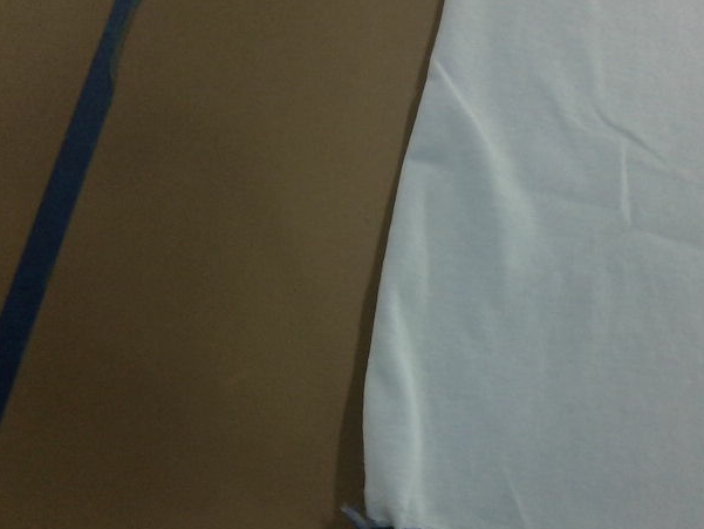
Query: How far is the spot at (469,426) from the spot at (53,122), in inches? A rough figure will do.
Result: Best guess: 7 in.
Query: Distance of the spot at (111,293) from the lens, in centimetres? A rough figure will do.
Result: Looks like 17 cm.
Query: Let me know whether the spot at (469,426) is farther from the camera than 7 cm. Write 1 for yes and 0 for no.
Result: 1
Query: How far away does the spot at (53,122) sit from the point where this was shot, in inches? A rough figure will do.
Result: I'd say 7 in.
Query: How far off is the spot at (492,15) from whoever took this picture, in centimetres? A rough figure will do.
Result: Its depth is about 21 cm.
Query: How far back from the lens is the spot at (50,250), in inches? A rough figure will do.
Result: 7 in.
